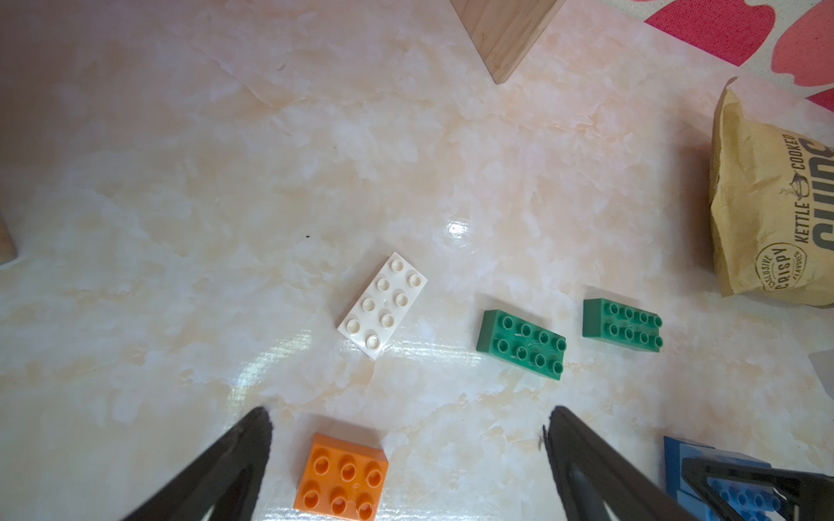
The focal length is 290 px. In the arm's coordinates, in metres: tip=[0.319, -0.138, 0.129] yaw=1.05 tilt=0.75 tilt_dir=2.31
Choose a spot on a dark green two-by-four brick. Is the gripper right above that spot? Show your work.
Dark green two-by-four brick: pixel (519, 342)
Where the gripper would land: (366, 372)
Gap right in the image ≈ 0.113 m
Gap up in the image ≈ 0.018 m
Image right, in the arm's axes = (cos(yaw), sin(yaw)) = (cos(1.05), sin(1.05)) = (0.498, 0.867)
Image up, in the arm's axes = (-sin(yaw), cos(yaw)) = (-0.867, 0.498)
Move = gap right × image right + gap up × image up = 0.113 × (0.498, 0.867) + 0.018 × (-0.867, 0.498) = (0.041, 0.107) m
Goal = tip + move = (0.319, -0.138) + (0.041, 0.107) = (0.360, -0.031) m
Length of the move = √(0.041² + 0.107²) = 0.115 m
Lined up (within 0.02 m)? 0.115 ≥ 0.02, so no
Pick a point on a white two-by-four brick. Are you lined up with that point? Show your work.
White two-by-four brick: pixel (372, 321)
Where the gripper would land: (366, 372)
Gap right in the image ≈ 0.000 m
Gap up in the image ≈ 0.032 m
Image right, in the arm's axes = (cos(yaw), sin(yaw)) = (cos(1.05), sin(1.05)) = (0.498, 0.867)
Image up, in the arm's axes = (-sin(yaw), cos(yaw)) = (-0.867, 0.498)
Move = gap right × image right + gap up × image up = 0.000 × (0.498, 0.867) + 0.032 × (-0.867, 0.498) = (-0.028, 0.016) m
Goal = tip + move = (0.319, -0.138) + (-0.028, 0.016) = (0.291, -0.122) m
Length of the move = √((-0.028)² + 0.016²) = 0.032 m
Lined up (within 0.02 m)? 0.032 ≥ 0.02, so no
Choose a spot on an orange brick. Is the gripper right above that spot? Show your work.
Orange brick: pixel (343, 482)
Where the gripper would land: (366, 372)
Gap right in the image ≈ -0.014 m
Gap up in the image ≈ -0.055 m
Image right, in the arm's axes = (cos(yaw), sin(yaw)) = (cos(1.05), sin(1.05)) = (0.498, 0.867)
Image up, in the arm's axes = (-sin(yaw), cos(yaw)) = (-0.867, 0.498)
Move = gap right × image right + gap up × image up = -0.014 × (0.498, 0.867) + (-0.055) × (-0.867, 0.498) = (0.041, -0.040) m
Goal = tip + move = (0.319, -0.138) + (0.041, -0.040) = (0.360, -0.178) m
Length of the move = √(0.041² + (-0.040)²) = 0.057 m
Lined up (within 0.02 m)? 0.057 ≥ 0.02, so no
